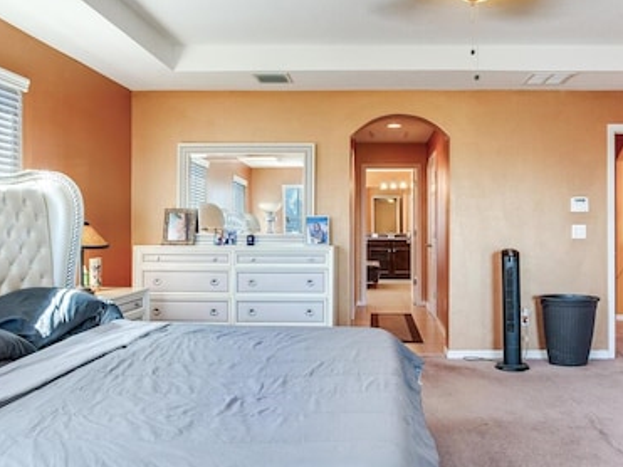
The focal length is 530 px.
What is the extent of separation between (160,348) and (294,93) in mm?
3009

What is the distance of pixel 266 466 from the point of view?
47.3 inches

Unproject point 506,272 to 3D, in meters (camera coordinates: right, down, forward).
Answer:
(1.64, 0.33, 4.24)

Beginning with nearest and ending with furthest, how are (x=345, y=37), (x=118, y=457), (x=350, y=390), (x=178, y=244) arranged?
1. (x=118, y=457)
2. (x=350, y=390)
3. (x=345, y=37)
4. (x=178, y=244)

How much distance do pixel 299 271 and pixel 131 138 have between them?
1.98 metres

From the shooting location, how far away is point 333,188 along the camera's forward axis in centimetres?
472

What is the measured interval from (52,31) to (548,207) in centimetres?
398

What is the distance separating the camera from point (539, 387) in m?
3.65

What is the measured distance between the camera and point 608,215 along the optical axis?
443 cm

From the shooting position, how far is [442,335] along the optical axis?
545cm

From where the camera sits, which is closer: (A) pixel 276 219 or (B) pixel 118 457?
(B) pixel 118 457

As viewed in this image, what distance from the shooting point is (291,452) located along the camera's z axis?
124cm

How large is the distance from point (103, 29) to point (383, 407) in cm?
293

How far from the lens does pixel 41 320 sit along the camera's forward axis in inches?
100

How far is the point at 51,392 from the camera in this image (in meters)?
1.74

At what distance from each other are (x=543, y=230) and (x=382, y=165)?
133 inches

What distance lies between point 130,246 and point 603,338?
424 centimetres

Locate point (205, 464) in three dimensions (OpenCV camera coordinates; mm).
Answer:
(-234, 524, 1229)

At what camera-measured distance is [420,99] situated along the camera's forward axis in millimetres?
4618

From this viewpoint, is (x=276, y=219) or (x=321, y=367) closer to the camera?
(x=321, y=367)

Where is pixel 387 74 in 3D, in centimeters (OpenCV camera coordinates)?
(61, -127, 415)

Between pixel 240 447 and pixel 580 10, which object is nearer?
pixel 240 447

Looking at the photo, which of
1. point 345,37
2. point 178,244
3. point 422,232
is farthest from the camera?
point 422,232
